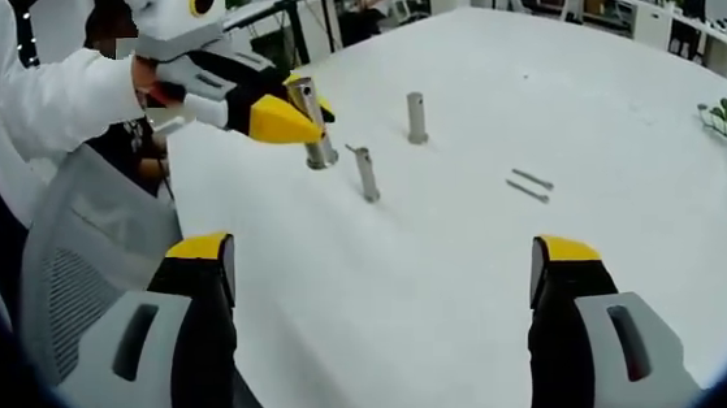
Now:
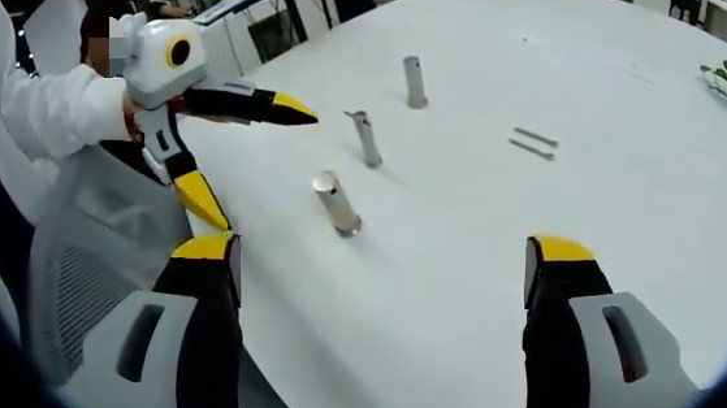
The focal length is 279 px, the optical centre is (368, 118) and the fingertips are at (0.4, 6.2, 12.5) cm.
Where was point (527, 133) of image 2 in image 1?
[524, 174]
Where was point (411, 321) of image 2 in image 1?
[402, 352]
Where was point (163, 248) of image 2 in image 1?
[152, 256]
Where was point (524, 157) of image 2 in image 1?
[521, 199]
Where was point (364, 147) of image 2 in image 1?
[364, 182]
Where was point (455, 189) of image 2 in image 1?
[451, 228]
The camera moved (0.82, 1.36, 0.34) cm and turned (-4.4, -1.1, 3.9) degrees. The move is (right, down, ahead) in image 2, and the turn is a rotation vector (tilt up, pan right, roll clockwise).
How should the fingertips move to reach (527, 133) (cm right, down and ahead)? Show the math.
Match in image 1: (524, 174)
Lens distortion: too large to triangulate
Depth by eye ~ 26.5 cm
Right of the camera ~ 17.1 cm
Down from the camera ~ 1.5 cm
Offset = (right, down, depth) - fingertips = (17.1, 1.5, 26.5) - (0.4, 6.2, 12.5) = (16.7, -4.7, 14.0) cm
If I closed now, would that point be between the fingertips? no
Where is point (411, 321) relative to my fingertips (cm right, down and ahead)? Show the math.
Match in image 1: (402, 352)
Lens distortion: too large to triangulate
Depth by eye ~ 15.1 cm
Right of the camera ~ 2.9 cm
Down from the camera ~ 13.8 cm
Offset = (right, down, depth) - fingertips = (2.9, 13.8, 15.1) - (0.4, 6.2, 12.5) = (2.5, 7.6, 2.6) cm
If I closed now, would that point be between the fingertips? no
